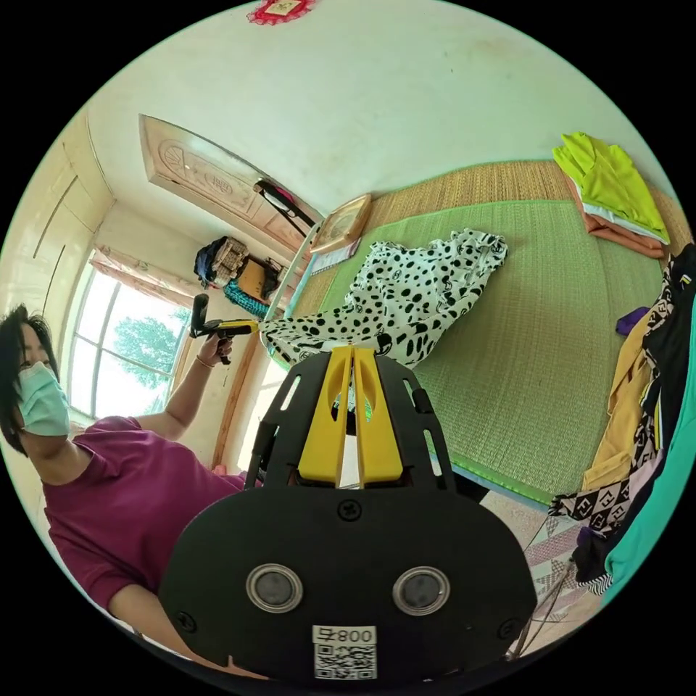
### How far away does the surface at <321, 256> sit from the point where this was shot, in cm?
about 101.5 centimetres

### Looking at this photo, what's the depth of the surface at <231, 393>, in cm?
about 294.5 centimetres

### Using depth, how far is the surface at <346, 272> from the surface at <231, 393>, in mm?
about 3047 millimetres

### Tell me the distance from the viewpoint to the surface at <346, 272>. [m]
about 0.804 metres

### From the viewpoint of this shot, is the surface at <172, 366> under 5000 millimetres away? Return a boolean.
true

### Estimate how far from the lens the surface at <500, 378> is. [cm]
about 30.8 centimetres

